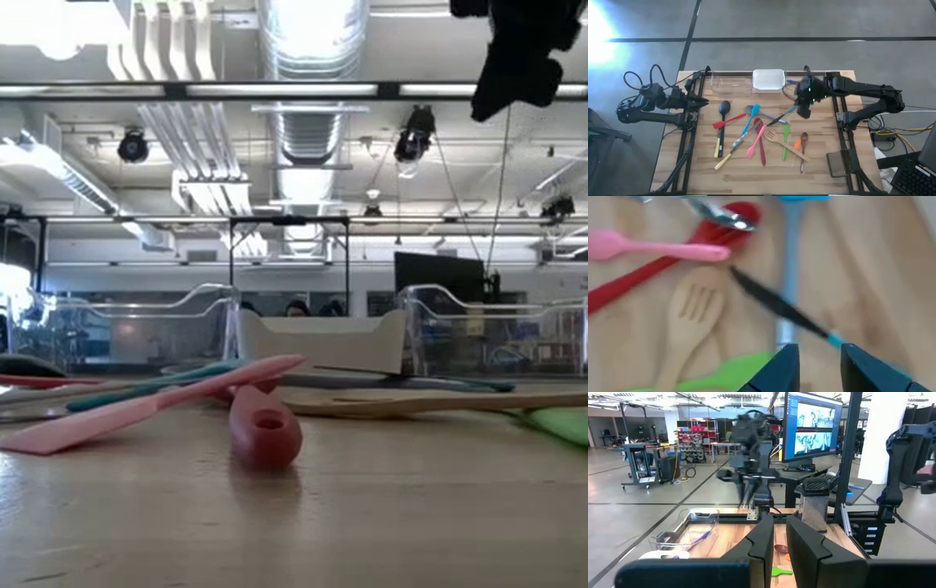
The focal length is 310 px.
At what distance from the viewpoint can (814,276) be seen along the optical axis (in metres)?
0.348

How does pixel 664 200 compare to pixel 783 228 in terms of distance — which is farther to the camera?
pixel 664 200

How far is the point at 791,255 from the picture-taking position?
34.6 cm

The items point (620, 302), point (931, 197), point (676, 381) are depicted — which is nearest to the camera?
point (931, 197)

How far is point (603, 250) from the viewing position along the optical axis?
399 mm

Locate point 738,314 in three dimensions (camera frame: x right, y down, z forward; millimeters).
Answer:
(-25, 23, 353)

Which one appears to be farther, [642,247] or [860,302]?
[642,247]

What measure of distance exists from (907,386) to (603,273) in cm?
40.1

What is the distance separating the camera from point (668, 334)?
0.363m

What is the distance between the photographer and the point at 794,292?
0.338 metres

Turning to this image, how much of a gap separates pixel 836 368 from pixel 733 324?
0.402ft

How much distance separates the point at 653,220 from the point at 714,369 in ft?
0.665

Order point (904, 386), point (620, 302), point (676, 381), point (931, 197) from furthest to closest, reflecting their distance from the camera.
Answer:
point (620, 302) → point (676, 381) → point (931, 197) → point (904, 386)

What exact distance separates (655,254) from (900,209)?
0.966 feet

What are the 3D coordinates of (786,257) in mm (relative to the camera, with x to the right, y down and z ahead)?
(28, -41, 349)

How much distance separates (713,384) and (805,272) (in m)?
0.157

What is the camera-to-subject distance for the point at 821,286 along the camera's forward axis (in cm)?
34.3

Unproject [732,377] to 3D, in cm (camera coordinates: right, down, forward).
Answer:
(-3.1, 8.9, 33.2)

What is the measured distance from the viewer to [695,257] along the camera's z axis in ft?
1.163

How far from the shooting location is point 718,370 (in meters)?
0.340

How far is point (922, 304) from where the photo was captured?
0.317 meters

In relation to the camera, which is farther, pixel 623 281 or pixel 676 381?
pixel 623 281
